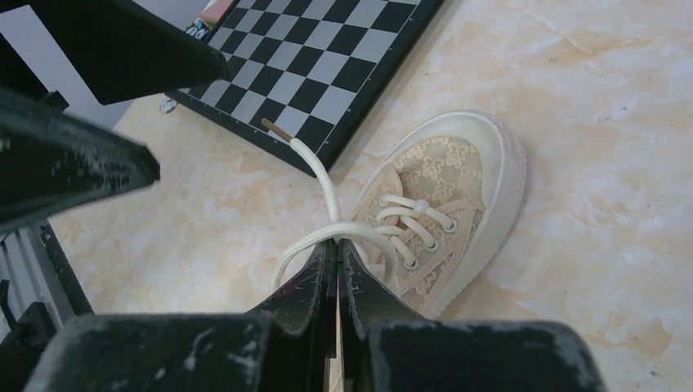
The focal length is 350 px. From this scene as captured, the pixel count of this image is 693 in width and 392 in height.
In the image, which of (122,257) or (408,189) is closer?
(408,189)

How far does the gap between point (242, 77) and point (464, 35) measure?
25.0cm

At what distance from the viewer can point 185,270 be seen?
1.189ft

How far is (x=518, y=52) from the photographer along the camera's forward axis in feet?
0.953

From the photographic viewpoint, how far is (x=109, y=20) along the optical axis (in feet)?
0.516

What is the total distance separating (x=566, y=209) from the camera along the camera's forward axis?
9.02 inches

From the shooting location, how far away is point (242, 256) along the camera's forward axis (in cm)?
33.6

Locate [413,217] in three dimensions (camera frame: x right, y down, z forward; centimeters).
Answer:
(4.1, 1.2, 21.9)

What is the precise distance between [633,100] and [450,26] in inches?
6.61

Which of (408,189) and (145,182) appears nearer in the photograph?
(145,182)

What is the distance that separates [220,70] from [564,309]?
234mm

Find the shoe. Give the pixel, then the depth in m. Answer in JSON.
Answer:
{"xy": [458, 188], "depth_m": 0.227}

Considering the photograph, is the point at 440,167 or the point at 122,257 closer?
the point at 440,167

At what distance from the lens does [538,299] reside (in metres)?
0.216

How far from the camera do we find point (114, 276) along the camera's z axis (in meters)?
0.412

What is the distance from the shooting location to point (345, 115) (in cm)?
32.0

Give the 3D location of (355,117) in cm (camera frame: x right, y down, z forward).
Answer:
(0.8, -7.3, 31.7)

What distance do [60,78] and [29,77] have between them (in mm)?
477
